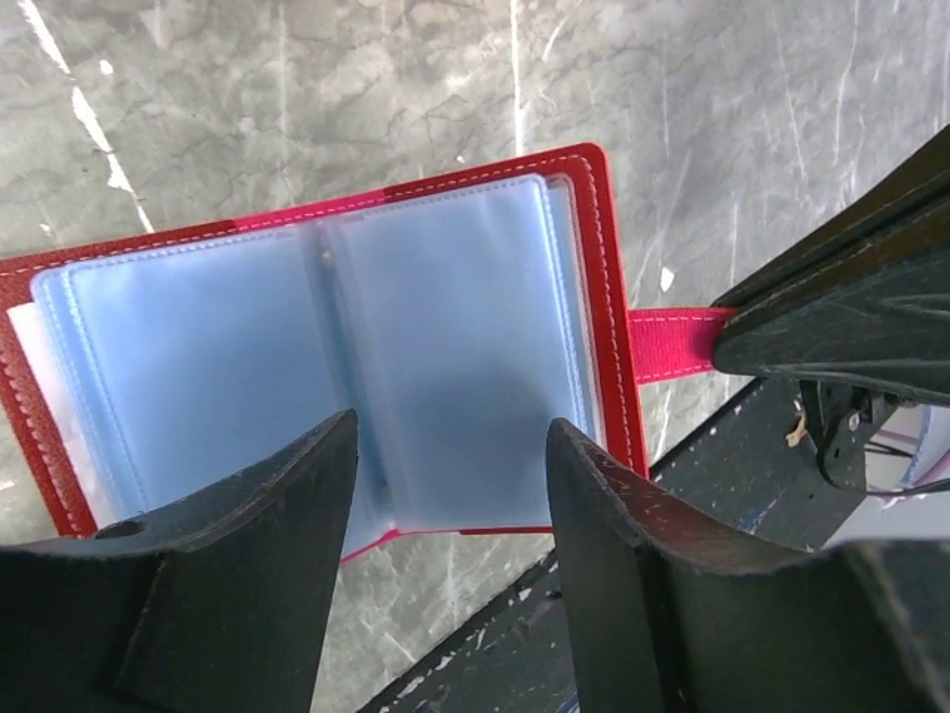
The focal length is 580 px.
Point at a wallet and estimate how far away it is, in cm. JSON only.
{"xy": [450, 308], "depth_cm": 14.9}
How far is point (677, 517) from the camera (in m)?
0.084
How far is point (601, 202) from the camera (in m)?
0.138
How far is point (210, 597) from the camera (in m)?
0.069
